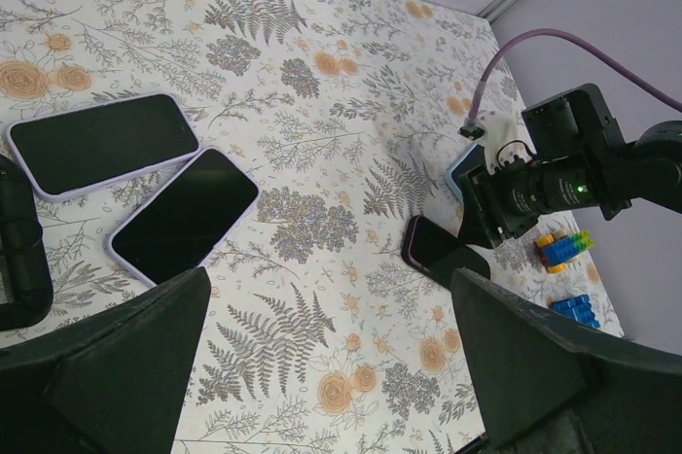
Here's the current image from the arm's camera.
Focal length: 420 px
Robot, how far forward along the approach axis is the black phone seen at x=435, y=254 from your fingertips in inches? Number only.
9.7
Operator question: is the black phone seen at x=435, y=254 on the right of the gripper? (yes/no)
Yes
